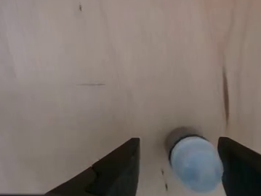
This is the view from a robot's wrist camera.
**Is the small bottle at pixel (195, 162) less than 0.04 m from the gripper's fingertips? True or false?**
True

